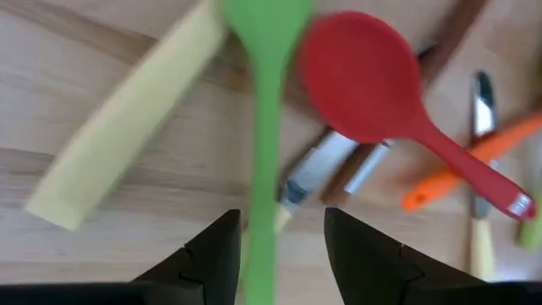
Sharing only one half of the picture, right or left, which half would mostly leave out the cream handle @ (125, 119)? -> Right
If I nudge the green utensil @ (265, 137) closer to the cream handle @ (125, 119), which way does it travel in the photo, left or right? -> Left
If sunlight bounced off a mirror at the red spoon @ (360, 76) and landed on the green utensil @ (265, 137), which way in the frame would the reflected light travel, left or right? -> Left
If the photo were flipped horizontally, which side would the red spoon @ (360, 76) be on, right or left? -> Left
